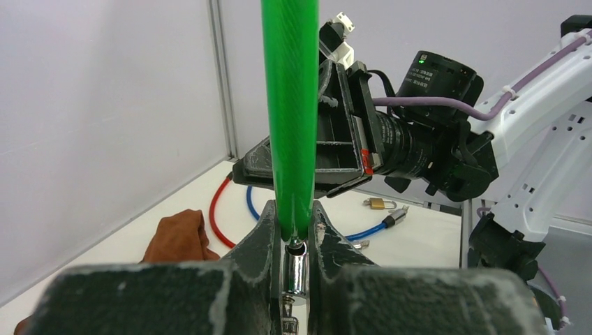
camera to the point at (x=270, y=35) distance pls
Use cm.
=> roughly 6 centimeters
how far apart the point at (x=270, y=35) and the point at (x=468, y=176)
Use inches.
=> roughly 12 inches
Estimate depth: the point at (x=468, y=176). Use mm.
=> roughly 296 millimeters
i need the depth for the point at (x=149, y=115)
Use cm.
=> roughly 74 centimeters
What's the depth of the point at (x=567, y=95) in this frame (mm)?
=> roughly 321 millimeters
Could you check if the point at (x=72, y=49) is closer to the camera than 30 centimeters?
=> no
